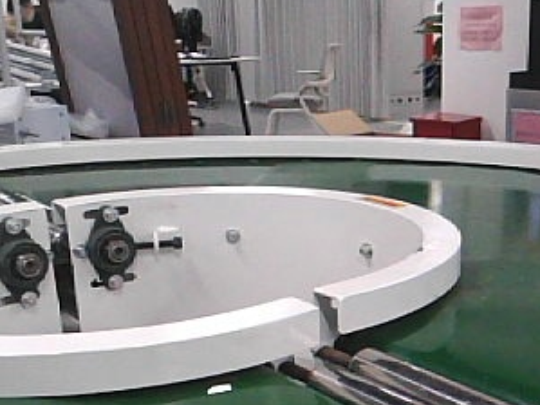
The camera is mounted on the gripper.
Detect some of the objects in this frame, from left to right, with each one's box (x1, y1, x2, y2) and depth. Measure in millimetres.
black metal valve: [83, 206, 182, 291], 1107 mm
black round object: [87, 226, 137, 277], 1108 mm

